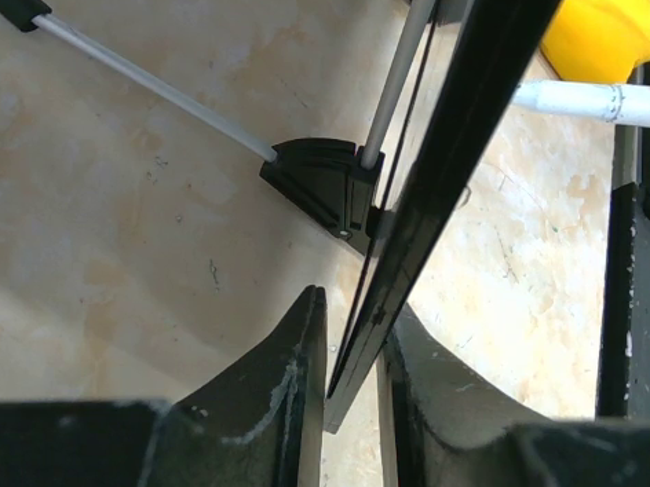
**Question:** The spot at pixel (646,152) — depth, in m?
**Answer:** 0.462 m

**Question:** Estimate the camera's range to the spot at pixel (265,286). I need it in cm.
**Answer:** 20.5 cm

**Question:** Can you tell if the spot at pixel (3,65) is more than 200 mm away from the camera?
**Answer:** nope

